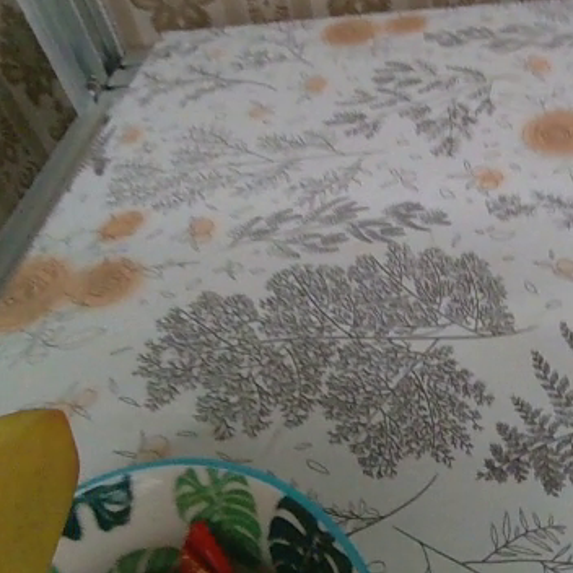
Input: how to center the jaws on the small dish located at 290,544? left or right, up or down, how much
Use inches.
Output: Left by 0.9 inches; down by 3.1 inches.
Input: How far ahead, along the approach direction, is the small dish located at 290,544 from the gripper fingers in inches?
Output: 1.5 inches.
